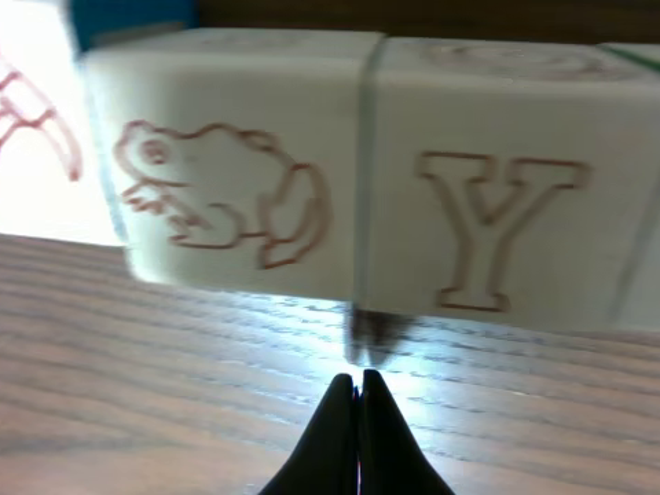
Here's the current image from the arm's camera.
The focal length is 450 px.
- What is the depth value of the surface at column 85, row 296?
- Approx. 10.5 centimetres
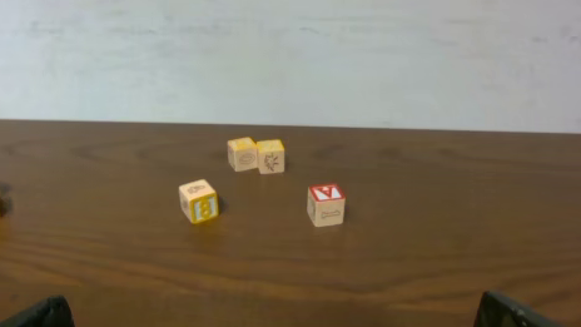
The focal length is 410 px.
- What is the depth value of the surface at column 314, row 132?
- Approx. 59.0 centimetres
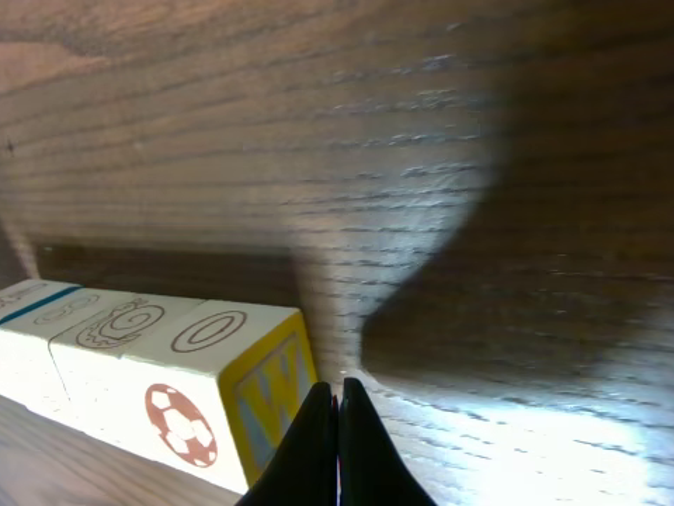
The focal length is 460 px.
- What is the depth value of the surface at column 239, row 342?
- Approx. 9.4 centimetres
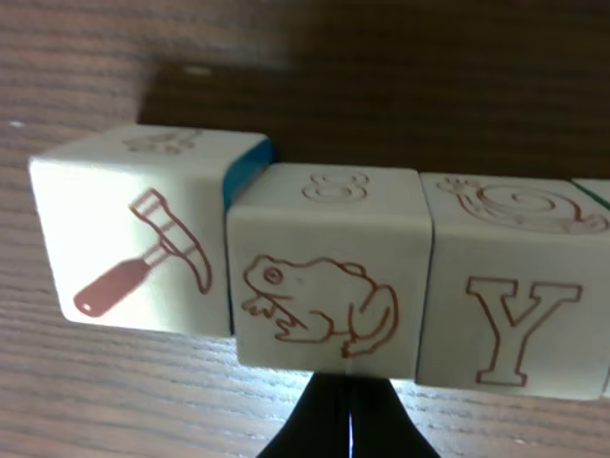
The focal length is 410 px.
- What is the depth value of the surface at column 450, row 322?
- Approx. 6.1 centimetres
